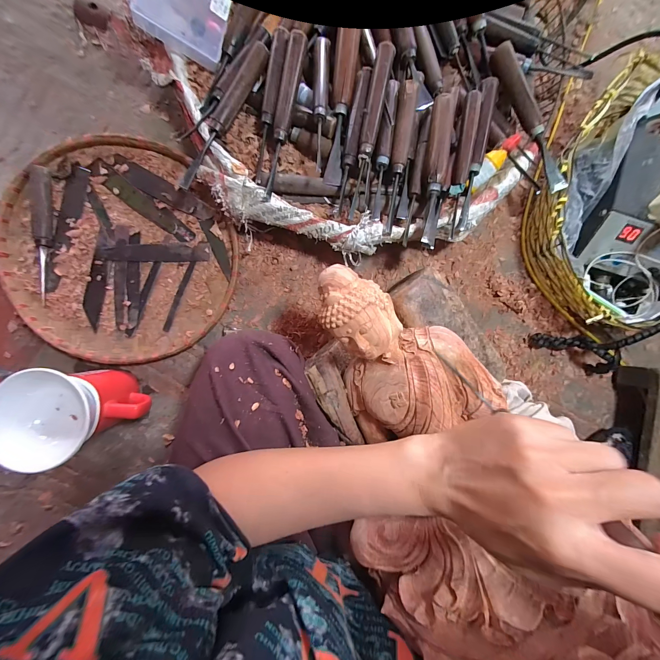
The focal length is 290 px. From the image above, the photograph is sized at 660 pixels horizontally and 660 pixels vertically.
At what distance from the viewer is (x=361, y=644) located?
0.766 ft

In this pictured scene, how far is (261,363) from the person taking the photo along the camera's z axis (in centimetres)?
30.8

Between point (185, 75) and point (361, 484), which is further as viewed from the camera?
point (185, 75)

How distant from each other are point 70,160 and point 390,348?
48.1cm

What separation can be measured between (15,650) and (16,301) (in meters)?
0.42

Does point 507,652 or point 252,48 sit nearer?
point 507,652

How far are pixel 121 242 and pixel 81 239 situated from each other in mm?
51

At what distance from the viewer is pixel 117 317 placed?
15.85 inches

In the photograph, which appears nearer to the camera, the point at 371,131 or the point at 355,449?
the point at 355,449

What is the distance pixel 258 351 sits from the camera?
12.26 inches

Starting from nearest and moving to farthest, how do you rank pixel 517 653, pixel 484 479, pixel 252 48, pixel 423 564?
pixel 484 479 < pixel 517 653 < pixel 423 564 < pixel 252 48

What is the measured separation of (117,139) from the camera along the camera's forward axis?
1.248 feet

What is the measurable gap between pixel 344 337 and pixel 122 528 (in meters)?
0.20

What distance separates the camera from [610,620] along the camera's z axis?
180 millimetres

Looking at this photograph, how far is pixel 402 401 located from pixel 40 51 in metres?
0.63

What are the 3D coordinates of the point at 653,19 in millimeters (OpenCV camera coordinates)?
(490, -470, 438)

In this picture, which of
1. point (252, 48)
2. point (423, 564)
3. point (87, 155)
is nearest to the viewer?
point (423, 564)

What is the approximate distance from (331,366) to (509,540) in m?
0.21

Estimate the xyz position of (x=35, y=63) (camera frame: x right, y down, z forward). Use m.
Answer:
(-0.384, -0.348, 0.377)

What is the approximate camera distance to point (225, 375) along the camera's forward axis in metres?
0.30

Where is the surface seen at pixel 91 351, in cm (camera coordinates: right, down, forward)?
(-32.3, 3.0, 39.2)

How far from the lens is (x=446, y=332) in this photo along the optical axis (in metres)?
0.28

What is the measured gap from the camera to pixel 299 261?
0.41 metres
